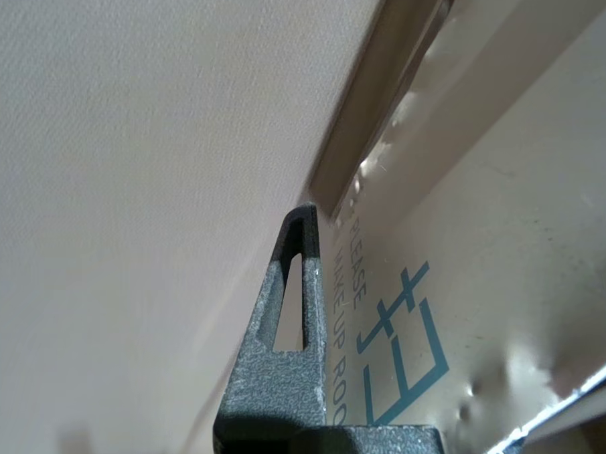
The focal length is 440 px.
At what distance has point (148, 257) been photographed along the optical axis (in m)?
0.222

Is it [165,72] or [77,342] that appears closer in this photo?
[165,72]

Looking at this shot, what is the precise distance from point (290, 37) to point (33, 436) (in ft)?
1.369

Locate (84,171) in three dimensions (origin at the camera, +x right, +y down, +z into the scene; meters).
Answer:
(-0.087, -0.022, 0.173)

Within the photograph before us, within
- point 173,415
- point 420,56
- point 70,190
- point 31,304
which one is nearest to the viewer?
point 420,56

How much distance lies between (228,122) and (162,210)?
0.057m

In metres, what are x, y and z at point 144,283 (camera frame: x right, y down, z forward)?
(-0.087, 0.031, 0.239)

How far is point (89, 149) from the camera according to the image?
16.6cm

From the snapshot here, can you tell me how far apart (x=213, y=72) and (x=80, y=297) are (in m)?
0.156

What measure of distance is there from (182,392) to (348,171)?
279mm

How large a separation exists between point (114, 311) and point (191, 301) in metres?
0.044

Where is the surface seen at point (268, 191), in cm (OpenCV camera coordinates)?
(-1.6, -1.6, 20.1)

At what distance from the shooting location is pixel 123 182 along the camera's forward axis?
18.1 cm

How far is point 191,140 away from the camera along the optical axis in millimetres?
171

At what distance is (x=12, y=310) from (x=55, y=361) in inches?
2.71

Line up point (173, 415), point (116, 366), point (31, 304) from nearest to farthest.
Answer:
point (31, 304), point (116, 366), point (173, 415)

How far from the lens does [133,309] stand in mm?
256

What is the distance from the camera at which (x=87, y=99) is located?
151 mm

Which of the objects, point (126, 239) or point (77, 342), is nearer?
point (126, 239)

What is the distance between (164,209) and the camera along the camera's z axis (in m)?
0.198

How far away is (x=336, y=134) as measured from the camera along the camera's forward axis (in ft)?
0.569

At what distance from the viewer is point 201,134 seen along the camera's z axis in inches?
6.71
